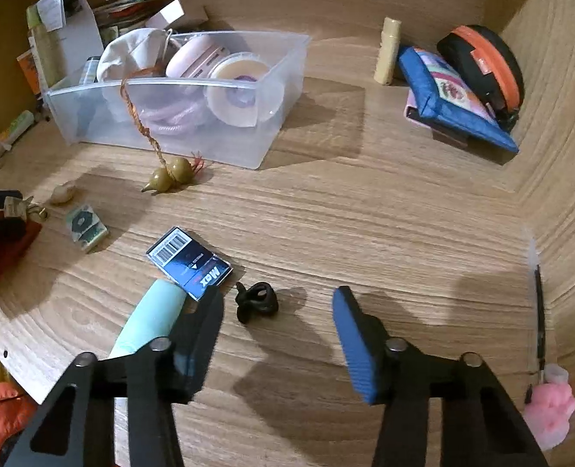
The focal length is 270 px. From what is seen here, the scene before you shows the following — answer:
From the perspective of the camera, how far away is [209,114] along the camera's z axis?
0.536 ft

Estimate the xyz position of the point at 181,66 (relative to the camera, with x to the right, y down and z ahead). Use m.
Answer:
(-0.089, -0.143, 0.183)

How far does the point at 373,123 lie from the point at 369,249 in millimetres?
160

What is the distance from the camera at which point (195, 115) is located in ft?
0.550

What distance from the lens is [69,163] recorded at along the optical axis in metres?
0.208

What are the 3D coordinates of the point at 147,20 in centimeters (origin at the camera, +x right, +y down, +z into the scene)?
(-20.9, -32.4, 26.6)

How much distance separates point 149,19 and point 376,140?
1.216 ft

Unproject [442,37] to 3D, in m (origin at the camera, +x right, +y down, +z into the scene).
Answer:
(0.235, -0.287, 0.266)

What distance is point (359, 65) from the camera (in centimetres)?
34.7

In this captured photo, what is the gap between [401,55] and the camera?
280mm

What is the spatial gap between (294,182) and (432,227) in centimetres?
10.7

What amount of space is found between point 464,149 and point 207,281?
0.287 m

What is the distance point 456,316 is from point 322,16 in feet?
1.329

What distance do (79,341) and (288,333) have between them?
0.405 ft

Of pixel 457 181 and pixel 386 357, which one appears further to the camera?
pixel 457 181

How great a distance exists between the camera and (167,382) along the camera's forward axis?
61 millimetres

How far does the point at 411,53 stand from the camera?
0.259 meters

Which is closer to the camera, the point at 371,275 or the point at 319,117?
the point at 371,275

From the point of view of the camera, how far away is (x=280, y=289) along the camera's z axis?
143 mm

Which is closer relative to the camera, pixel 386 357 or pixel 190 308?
pixel 386 357

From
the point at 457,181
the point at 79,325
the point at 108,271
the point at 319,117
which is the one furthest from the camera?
the point at 319,117

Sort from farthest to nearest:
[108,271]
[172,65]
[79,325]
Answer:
[172,65] > [108,271] > [79,325]

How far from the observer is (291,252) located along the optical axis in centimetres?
15.7
